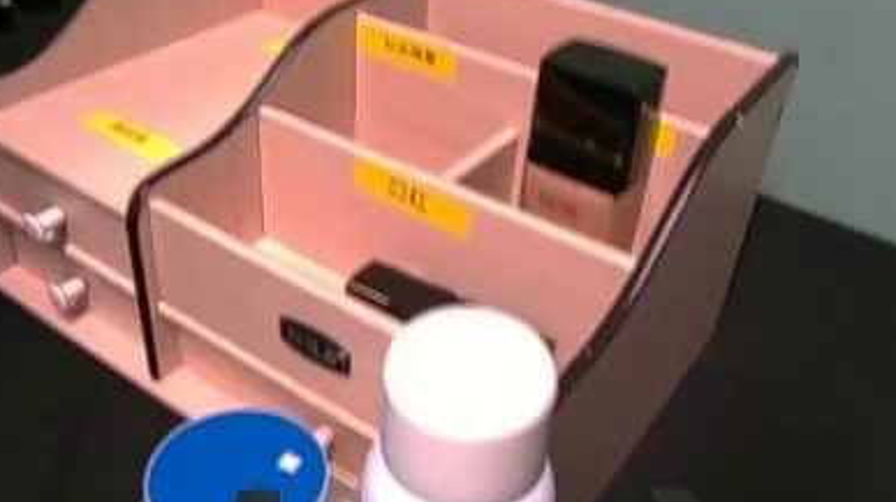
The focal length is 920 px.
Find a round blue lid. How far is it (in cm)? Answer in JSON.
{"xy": [221, 456], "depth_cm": 27.4}
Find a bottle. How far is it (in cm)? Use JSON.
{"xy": [457, 480], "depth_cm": 16.3}
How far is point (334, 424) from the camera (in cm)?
31.6
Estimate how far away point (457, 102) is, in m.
0.369
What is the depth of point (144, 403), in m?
0.359
